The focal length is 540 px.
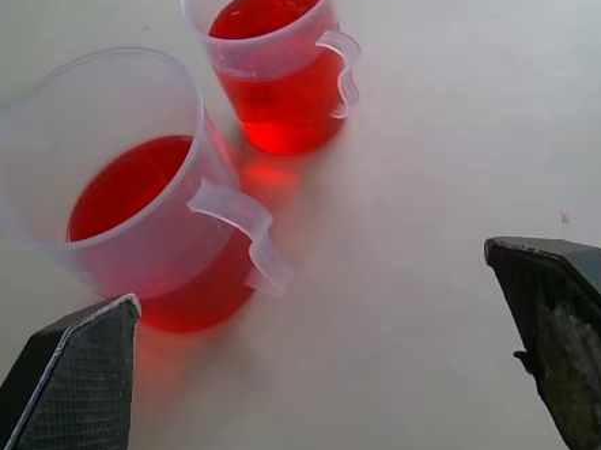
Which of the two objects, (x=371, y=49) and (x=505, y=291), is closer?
(x=505, y=291)

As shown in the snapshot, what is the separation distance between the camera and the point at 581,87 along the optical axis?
0.286m

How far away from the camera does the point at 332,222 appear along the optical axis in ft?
0.879

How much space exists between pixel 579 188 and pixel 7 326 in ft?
0.956

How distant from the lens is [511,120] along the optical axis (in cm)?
28.2

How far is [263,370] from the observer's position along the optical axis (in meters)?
0.234

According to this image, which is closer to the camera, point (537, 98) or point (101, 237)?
point (101, 237)

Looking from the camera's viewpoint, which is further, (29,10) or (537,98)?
(29,10)

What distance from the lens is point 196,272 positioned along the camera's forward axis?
23.9 centimetres

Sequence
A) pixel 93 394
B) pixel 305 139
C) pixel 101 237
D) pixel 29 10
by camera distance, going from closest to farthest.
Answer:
pixel 93 394, pixel 101 237, pixel 305 139, pixel 29 10

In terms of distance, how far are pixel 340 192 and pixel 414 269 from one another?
0.056 meters

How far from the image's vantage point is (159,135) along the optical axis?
26.0 centimetres

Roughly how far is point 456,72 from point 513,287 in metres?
0.234

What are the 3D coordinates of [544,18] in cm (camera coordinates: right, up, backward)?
(13.5, 11.4, -31.4)

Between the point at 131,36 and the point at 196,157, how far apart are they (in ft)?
0.712

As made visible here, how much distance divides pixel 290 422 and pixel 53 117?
0.565 ft

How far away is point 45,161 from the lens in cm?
24.3

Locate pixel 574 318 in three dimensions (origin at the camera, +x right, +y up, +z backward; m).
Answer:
(0.038, -0.013, -0.075)

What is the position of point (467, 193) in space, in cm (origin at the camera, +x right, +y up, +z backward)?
(7.9, 1.5, -26.4)

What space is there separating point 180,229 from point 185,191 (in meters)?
0.020

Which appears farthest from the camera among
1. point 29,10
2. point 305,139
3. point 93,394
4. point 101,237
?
point 29,10

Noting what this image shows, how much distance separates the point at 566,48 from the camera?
0.301 m

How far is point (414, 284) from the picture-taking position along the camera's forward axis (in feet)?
0.804
